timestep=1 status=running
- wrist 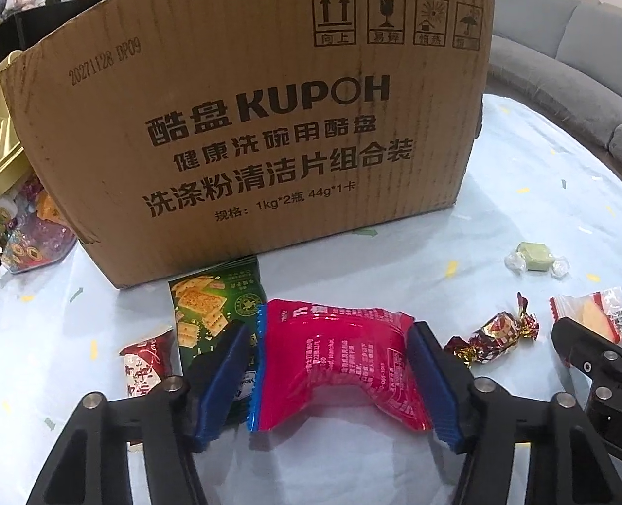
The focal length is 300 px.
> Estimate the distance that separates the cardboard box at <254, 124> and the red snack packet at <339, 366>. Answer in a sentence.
Between the cardboard box at <254, 124> and the red snack packet at <339, 366>, the distance is 9.8 cm.
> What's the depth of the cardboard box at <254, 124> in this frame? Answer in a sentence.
Looking through the camera, the cardboard box at <254, 124> is about 11.4 cm away.
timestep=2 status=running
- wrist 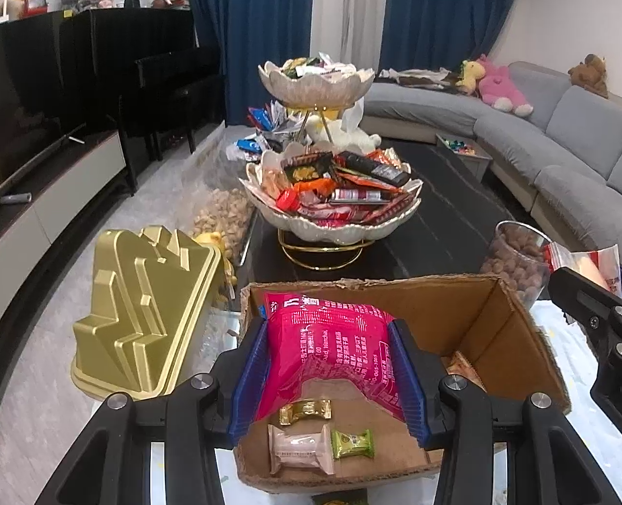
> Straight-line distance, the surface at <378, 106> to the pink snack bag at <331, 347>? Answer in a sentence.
The actual distance between the surface at <378, 106> and the pink snack bag at <331, 347> is close to 178.5 cm.
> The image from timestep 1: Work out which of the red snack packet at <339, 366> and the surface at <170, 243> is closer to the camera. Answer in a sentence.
Of the red snack packet at <339, 366> and the surface at <170, 243>, the lower depth value goes to the red snack packet at <339, 366>.
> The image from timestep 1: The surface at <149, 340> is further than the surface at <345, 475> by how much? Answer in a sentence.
The offset in depth of the surface at <149, 340> relative to the surface at <345, 475> is 3.3 cm.
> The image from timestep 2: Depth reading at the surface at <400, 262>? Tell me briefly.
The surface at <400, 262> sits 48.0 cm from the camera.
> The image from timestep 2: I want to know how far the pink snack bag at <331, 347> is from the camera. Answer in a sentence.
Measured from the camera, the pink snack bag at <331, 347> is 9.2 cm away.
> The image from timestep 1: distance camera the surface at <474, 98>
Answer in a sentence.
The estimated depth of the surface at <474, 98> from the camera is 12.4 cm.
